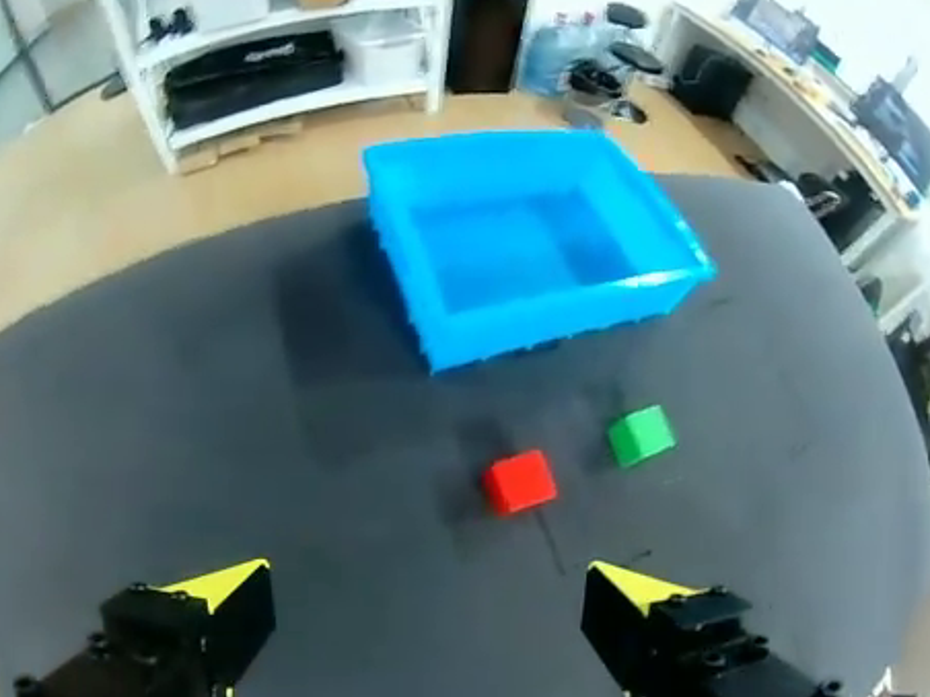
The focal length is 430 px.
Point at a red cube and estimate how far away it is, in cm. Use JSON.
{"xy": [519, 482], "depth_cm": 23.9}
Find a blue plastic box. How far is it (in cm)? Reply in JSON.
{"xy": [523, 237], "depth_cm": 33.6}
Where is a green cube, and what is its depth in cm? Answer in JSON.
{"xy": [642, 432], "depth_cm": 25.4}
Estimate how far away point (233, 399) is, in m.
0.27
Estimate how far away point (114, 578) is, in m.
0.22
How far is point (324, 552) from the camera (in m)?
0.24
